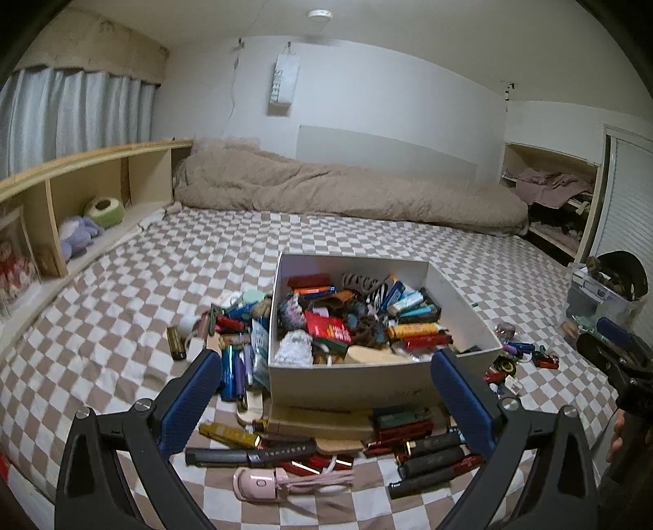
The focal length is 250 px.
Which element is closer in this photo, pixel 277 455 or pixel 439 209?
pixel 277 455

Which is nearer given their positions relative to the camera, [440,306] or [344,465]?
[344,465]

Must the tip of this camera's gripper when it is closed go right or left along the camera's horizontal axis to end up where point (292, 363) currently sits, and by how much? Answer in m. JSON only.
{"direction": "left", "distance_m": 0.036}

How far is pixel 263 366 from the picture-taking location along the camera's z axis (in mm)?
307

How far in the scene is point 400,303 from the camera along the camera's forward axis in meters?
0.40

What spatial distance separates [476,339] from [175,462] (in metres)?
0.44

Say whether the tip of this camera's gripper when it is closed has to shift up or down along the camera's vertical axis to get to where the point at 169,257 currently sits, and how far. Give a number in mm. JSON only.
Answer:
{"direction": "up", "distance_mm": 94}

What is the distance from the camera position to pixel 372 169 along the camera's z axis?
120.2 cm

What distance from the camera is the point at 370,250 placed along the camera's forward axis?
783 mm

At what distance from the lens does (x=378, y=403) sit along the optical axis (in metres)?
0.29

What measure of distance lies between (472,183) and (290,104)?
44.75 inches

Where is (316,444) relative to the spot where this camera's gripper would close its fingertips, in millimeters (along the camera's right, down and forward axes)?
(-9, 149, 106)

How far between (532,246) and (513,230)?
0.17 m

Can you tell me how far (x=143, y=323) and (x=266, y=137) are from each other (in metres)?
1.15

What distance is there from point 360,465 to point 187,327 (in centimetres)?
31.4

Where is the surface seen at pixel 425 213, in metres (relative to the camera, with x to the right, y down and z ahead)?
(0.471, -0.308, 1.078)

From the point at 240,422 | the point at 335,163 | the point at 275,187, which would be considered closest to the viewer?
the point at 240,422

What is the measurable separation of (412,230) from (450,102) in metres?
0.95

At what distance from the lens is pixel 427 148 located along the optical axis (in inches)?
49.36

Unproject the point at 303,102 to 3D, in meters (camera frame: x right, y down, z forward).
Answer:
(-0.107, -0.932, 1.080)

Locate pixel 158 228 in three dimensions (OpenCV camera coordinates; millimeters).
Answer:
(-574, -175, 719)

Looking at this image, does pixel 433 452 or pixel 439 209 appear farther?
pixel 439 209

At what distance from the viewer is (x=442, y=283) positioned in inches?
17.36

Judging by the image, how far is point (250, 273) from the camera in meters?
0.59

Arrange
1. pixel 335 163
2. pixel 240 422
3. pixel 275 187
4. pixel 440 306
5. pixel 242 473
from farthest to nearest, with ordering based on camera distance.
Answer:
pixel 335 163 > pixel 275 187 > pixel 440 306 > pixel 240 422 > pixel 242 473

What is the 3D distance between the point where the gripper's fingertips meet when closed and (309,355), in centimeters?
17.4

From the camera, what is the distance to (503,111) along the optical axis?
110.3 centimetres
